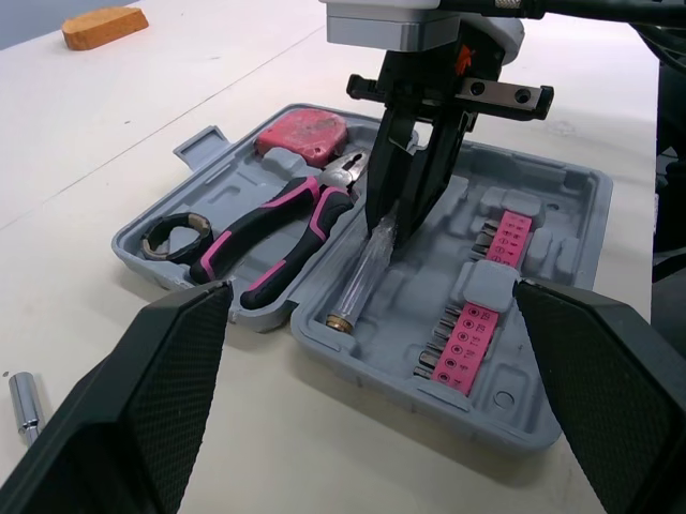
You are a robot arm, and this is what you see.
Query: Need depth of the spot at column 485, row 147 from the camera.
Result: about 283 mm
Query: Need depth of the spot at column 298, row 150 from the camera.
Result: about 303 mm
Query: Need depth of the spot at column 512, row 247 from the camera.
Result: about 217 mm
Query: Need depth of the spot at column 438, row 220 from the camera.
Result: about 241 mm
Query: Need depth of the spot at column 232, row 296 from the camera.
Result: about 105 mm
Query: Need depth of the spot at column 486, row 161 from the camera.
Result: about 281 mm
